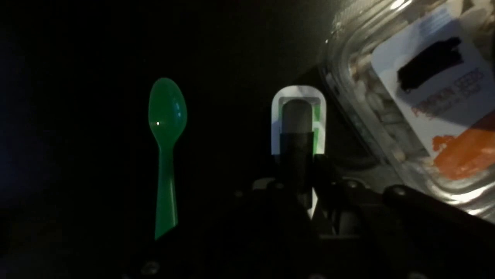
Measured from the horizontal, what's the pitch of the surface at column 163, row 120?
about 3°
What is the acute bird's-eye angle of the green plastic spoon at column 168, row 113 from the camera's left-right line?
about 90°
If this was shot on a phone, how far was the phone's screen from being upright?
about 82°
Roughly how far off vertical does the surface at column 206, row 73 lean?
about 90°
